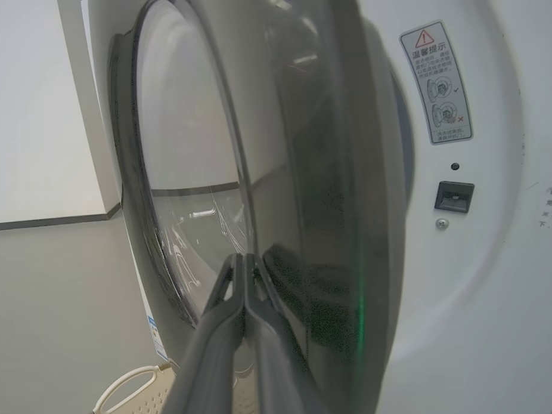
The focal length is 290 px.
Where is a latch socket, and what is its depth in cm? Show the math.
Position in the image: (455, 197)
Opposite edges: (452, 211), (456, 182)
Size in the image = √((456 - 452)² + (211 - 182)²) = 29 px
Real size ≈ 1.9 cm
Distance = focal length × real size / size in the image = 290 × 1.9 / 29 = 19.0 cm
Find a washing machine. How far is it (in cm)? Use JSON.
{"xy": [497, 287], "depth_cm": 17.9}
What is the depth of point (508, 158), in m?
0.16
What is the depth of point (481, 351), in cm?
19.5
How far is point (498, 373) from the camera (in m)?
0.19
